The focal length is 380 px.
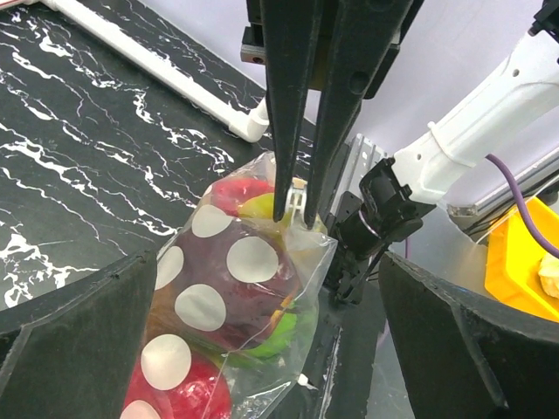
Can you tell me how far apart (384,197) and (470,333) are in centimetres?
39.8

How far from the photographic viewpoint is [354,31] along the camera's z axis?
0.136 m

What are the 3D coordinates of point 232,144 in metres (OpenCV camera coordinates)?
(-0.071, -0.098, 0.571)

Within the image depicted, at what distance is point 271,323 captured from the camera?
212 mm

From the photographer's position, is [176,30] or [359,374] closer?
[359,374]

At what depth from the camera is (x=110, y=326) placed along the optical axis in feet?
0.350

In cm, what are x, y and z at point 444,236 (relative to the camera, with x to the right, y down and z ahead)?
(31.5, 5.1, 72.5)

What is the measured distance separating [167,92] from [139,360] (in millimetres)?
447

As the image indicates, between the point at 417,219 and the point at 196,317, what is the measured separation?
33.2 cm

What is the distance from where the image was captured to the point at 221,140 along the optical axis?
56.4 centimetres

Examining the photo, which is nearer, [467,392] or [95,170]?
[467,392]

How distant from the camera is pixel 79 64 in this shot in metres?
0.508

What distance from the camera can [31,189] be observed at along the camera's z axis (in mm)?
373

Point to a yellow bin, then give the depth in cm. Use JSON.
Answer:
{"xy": [537, 262], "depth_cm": 80.9}

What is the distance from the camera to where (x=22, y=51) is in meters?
0.469

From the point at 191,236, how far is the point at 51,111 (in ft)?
1.086

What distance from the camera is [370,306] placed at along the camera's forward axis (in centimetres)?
51.8

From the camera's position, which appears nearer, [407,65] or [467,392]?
[467,392]
